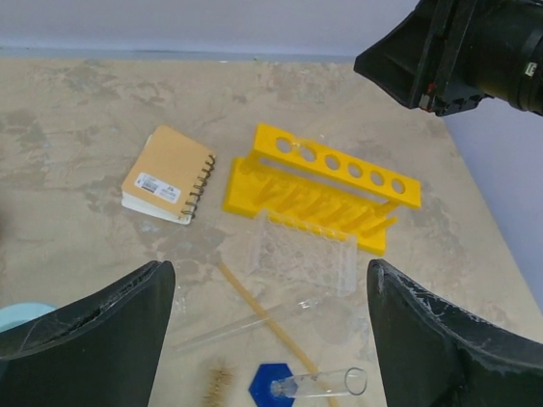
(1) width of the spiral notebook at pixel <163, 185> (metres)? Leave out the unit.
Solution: 0.083
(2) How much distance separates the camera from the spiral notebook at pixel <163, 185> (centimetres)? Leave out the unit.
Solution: 48.1
